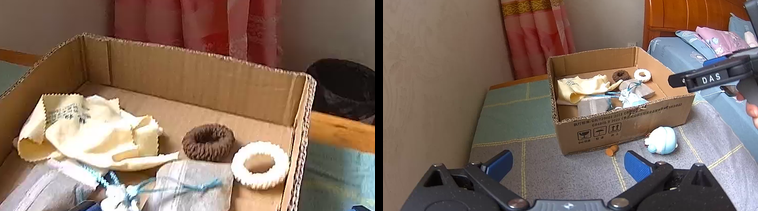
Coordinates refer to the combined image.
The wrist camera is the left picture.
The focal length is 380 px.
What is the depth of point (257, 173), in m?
0.333
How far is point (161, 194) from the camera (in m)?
0.275
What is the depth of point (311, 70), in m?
1.159
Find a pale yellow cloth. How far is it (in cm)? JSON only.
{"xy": [86, 131], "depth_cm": 32.5}
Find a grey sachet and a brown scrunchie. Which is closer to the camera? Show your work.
Grey sachet: at (195, 203), depth ≈ 27.5 cm
Brown scrunchie: at (209, 142), depth ≈ 35.8 cm
Compare the depths: 27.5 < 35.8
Closer: grey sachet
